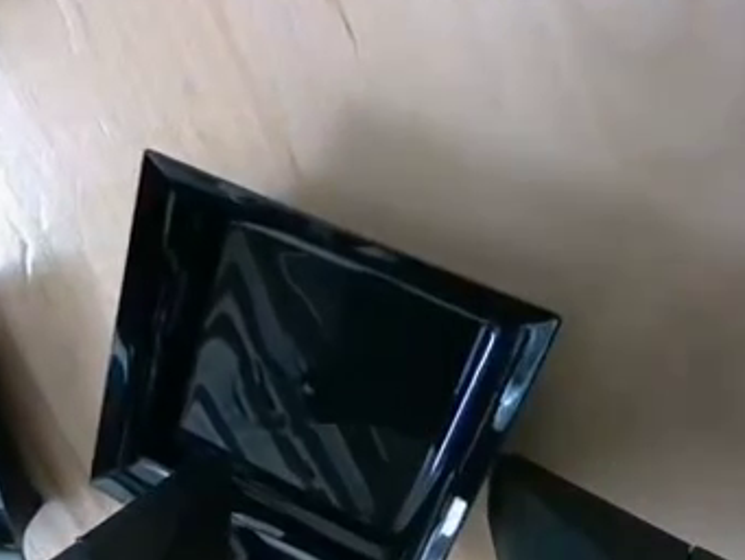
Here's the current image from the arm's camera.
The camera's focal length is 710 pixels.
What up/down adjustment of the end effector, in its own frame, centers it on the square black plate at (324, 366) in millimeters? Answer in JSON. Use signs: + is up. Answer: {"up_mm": 17}
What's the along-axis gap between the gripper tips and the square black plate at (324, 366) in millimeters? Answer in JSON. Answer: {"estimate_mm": 10}
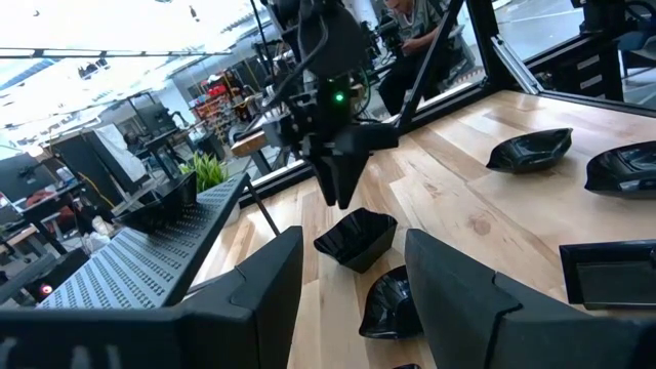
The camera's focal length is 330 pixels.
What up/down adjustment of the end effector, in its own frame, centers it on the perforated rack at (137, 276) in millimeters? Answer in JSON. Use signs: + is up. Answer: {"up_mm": -137}
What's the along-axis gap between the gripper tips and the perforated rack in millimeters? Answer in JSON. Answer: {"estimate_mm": 177}
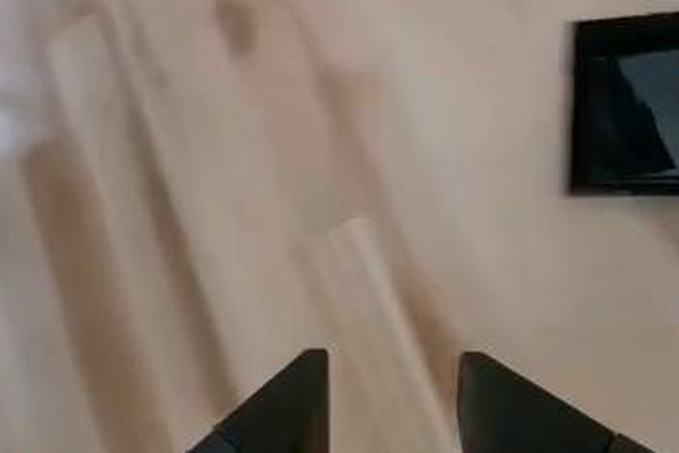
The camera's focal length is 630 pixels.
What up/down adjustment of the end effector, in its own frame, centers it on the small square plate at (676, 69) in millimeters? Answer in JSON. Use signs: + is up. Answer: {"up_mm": 49}
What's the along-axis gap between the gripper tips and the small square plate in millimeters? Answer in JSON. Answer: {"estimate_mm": 132}
